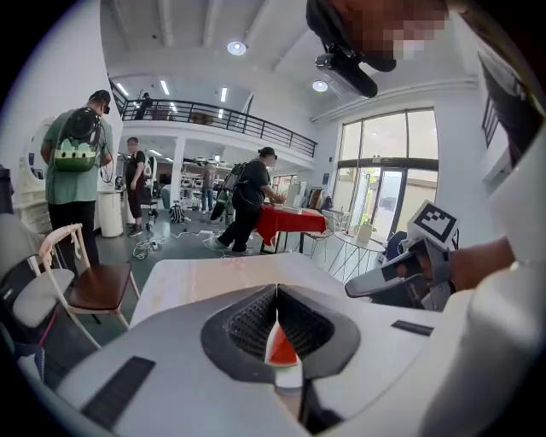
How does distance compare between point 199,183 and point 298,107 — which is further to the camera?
point 298,107

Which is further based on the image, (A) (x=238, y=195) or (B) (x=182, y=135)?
(B) (x=182, y=135)

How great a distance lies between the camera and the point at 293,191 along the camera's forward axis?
6.079 m

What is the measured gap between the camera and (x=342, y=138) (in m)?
4.407

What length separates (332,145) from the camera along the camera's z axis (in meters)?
4.547

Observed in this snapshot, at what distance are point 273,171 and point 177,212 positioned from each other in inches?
211.72

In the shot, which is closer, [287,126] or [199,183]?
[199,183]

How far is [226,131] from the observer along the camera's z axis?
11.745ft

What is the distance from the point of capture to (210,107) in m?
3.531

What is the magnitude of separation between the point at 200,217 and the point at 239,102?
5424mm

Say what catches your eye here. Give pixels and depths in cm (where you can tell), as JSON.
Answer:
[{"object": "wooden chair", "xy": [85, 286]}, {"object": "red-covered table", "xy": [290, 220], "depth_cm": 138.6}, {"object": "watermelon", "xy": [279, 346]}]

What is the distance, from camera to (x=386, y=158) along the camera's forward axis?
10.051 ft

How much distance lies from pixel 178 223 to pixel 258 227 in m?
2.139

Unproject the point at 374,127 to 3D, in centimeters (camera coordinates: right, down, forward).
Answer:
(354.1, -328.7, 327.3)

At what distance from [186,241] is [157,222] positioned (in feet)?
4.310

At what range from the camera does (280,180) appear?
6.999m

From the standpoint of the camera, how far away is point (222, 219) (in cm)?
316.1

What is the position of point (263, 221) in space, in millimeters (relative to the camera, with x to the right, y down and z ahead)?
(-134, 9, 1545)
